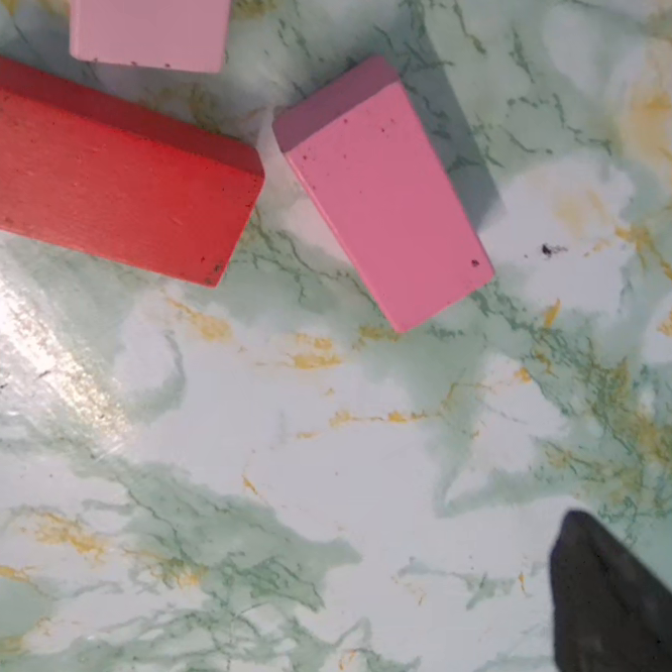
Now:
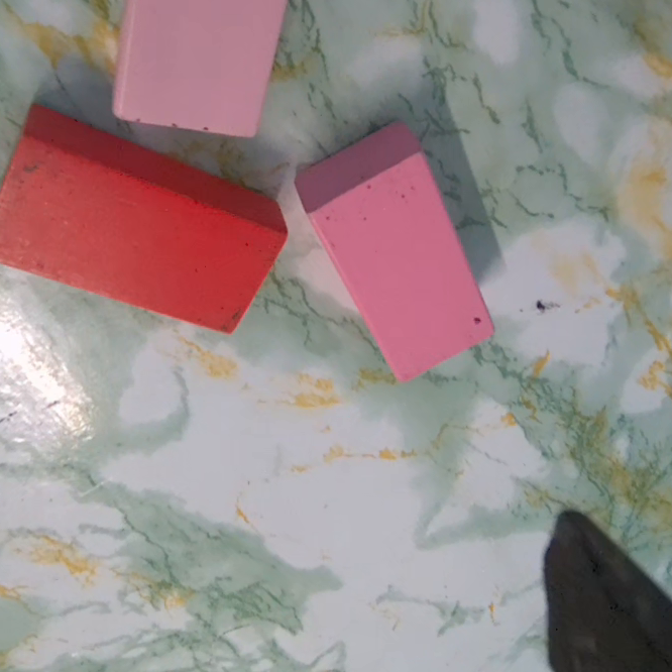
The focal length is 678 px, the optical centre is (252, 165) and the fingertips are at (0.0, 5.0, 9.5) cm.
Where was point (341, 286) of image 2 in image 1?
[330, 236]
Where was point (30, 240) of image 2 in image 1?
out of view
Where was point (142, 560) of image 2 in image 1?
[151, 537]
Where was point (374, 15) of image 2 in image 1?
out of view
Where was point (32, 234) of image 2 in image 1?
out of view
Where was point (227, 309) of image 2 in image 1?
[209, 260]
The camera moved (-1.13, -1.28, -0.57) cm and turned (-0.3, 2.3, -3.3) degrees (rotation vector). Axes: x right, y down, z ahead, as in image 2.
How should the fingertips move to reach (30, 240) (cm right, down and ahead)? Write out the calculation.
Same point in image 1: out of view, so can't triangulate
Estimated depth ≈ 13.9 cm
Right of the camera = (x - centre x) · depth / focal length = (30 - 252) · 13.9 / 678 = -4.6 cm
Down from the camera = (y - centre y) · depth / focal length = (240 - 165) · 13.9 / 678 = 1.5 cm
Offset = (right, down, depth) - fingertips = (-4.6, 1.5, 13.9) - (0.0, 5.0, 9.5) = (-4.6, -3.5, 4.4) cm
If I closed now, would that point be between the fingertips? no
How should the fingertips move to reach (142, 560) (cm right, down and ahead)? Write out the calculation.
Same point in image 1: (151, 537)
Lens distortion: small
With the camera's turn undone = (151, 537) rotated by (0.3, -2.3, 3.3) degrees = (102, 528)
Shift in x = 102 - 142 = -40 px
Pixels from centre = 102 - 252 = -150 px
Depth = (focal length · move right - pixels from centre · move ahead) / shift = (678 · (-1.13) - (-150) · (-0.57)) / (-40) = (-766.14 - 85.5) / (-40) = -851.64 / (-40) = 21.3 cm
Right of the camera ≈ -3.5 cm
Down from the camera ≈ 11.7 cm
Offset = (right, down, depth) - fingertips = (-3.5, 11.7, 21.3) - (0.0, 5.0, 9.5) = (-3.5, 6.7, 11.8) cm
If I closed now, would that point be between the fingertips? no
